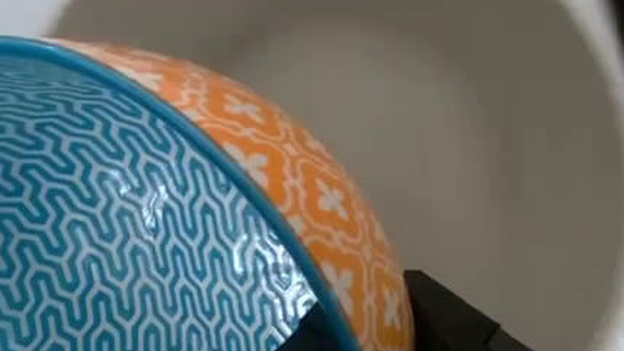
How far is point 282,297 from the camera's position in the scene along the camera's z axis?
0.423 ft

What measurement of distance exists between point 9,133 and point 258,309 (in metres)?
0.076

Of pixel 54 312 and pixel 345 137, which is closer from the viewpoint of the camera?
pixel 54 312

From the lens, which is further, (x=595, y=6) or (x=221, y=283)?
(x=595, y=6)

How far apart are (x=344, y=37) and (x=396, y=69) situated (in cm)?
2.9

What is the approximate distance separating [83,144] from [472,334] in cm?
10.3

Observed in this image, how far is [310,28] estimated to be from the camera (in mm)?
226

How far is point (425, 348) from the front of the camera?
8.0 centimetres

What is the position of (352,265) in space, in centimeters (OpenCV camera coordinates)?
(0.7, 1.4, 7.4)

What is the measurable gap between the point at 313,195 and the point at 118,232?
0.267 ft

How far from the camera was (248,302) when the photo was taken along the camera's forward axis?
0.133m

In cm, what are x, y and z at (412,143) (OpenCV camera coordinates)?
(4.7, -1.4, 21.5)

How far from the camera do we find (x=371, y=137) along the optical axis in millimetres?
220

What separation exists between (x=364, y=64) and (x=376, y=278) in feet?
0.524

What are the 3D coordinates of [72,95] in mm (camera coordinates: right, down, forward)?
(-53, -18, 109)

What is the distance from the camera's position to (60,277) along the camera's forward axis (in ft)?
0.439

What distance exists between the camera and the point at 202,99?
3.06 inches

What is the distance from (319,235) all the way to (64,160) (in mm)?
84

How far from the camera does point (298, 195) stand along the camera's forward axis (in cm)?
7.4

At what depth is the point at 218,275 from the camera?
13.4cm
